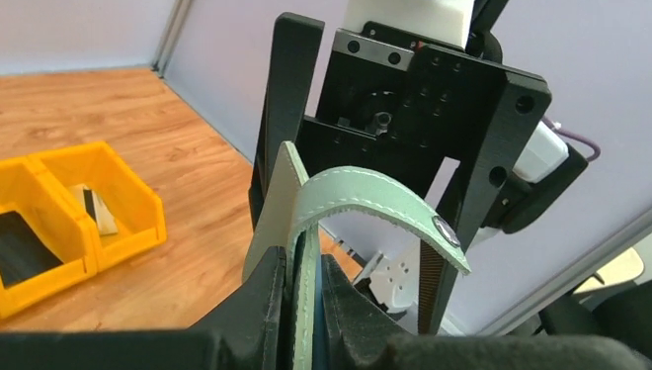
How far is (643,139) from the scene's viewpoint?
0.719 m

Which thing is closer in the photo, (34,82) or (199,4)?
(34,82)

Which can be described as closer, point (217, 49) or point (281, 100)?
point (281, 100)

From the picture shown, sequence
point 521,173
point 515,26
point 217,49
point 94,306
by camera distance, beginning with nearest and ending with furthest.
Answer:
1. point 521,173
2. point 94,306
3. point 515,26
4. point 217,49

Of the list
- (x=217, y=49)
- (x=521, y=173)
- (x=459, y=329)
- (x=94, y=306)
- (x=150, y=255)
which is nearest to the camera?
(x=521, y=173)

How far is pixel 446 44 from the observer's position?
0.684 ft

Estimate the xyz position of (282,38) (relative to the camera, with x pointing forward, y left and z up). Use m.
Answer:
(0.185, 0.019, 0.063)

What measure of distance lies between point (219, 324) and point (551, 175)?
0.488 m

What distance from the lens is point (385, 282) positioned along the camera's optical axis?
62.7cm

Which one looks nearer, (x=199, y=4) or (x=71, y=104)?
(x=71, y=104)

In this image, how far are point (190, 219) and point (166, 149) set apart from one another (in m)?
0.183

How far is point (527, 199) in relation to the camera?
1.645 ft

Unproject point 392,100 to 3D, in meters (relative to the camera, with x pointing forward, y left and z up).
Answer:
(0.218, -0.033, 0.042)

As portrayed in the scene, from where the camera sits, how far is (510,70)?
193 millimetres

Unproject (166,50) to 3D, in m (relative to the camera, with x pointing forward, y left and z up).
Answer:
(1.066, 0.403, 0.337)

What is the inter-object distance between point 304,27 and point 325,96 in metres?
0.044

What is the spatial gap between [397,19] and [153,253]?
1.851 ft

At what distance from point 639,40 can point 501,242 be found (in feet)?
1.337

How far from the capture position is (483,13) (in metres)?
0.266

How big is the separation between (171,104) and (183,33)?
0.664ft

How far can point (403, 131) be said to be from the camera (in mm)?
215

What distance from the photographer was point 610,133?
0.736 meters

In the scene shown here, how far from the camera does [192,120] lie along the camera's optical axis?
3.181ft
